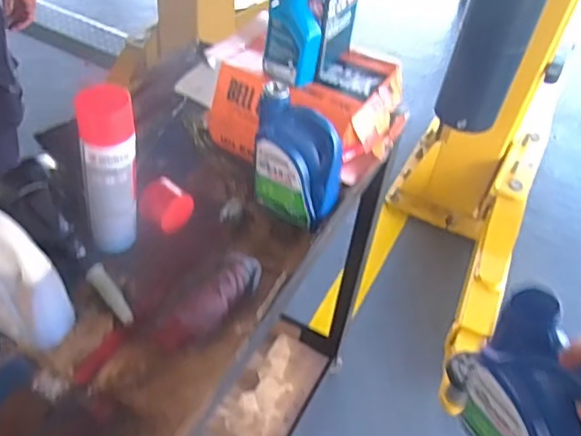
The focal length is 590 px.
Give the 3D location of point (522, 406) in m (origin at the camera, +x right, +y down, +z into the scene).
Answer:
(0.177, 0.144, 0.455)

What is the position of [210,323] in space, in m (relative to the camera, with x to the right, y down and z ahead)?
(-0.101, 0.133, 0.744)

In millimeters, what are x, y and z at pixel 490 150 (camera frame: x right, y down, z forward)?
(654, -221, 1931)

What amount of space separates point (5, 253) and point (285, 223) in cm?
40.0

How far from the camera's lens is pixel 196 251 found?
85.0 cm

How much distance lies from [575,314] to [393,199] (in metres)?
0.70

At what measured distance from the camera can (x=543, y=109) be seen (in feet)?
6.60

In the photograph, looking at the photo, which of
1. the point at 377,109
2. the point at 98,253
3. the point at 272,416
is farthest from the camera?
the point at 272,416

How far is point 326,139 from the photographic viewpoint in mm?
795

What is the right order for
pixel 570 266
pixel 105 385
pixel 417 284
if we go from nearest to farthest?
1. pixel 105 385
2. pixel 417 284
3. pixel 570 266

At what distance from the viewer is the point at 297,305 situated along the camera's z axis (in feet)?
5.71

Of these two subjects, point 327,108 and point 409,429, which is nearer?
point 327,108

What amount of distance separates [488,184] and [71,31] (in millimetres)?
1912

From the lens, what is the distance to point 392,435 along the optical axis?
55.97 inches

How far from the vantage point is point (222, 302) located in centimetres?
75.1

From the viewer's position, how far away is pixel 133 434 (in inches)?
26.43

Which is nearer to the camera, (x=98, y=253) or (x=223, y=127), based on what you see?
(x=98, y=253)

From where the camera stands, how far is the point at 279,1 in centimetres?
83.9

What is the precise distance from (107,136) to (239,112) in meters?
0.28

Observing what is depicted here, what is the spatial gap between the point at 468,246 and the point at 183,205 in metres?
1.46

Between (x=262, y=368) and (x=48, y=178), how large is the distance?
2.847 ft

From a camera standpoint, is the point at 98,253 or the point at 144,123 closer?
the point at 98,253

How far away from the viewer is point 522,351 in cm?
44.7
